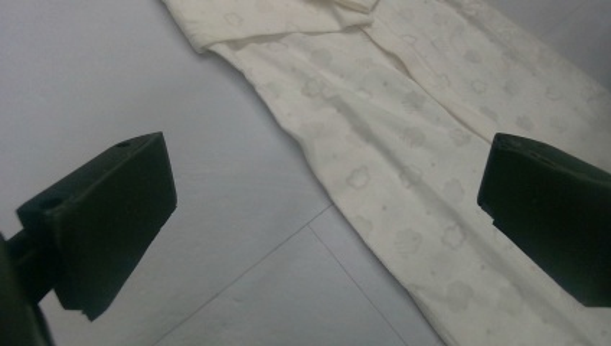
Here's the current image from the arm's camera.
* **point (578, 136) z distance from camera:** 24.9 cm
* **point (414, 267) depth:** 17.8 cm
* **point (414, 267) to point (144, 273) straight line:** 14.4 cm
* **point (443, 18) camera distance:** 28.0 cm
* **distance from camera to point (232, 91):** 20.7 cm
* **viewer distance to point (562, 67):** 28.4 cm
